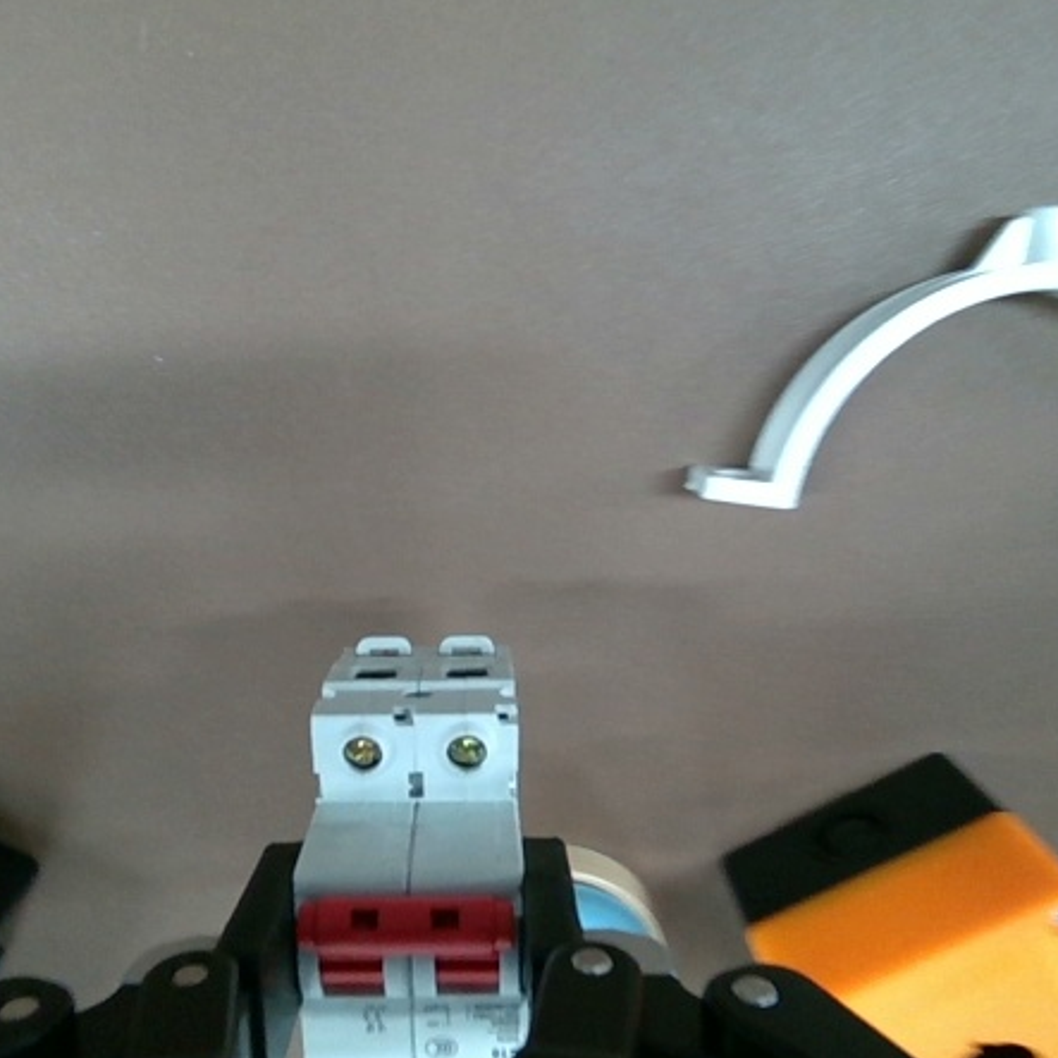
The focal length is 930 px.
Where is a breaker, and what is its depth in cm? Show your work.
Pixel: (407, 877)
Endpoints: (293, 879), (520, 872)
Size in pixels = sqrt((520 - 293)**2 + (879 - 872)**2) = 227 px
True size ~ 3.5 cm
Depth = focal length * true size / size in pixels = 930 * 3.5 / 227 = 14.3 cm
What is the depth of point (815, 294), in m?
0.23
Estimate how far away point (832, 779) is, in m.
0.26
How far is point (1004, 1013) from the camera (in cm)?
20.4
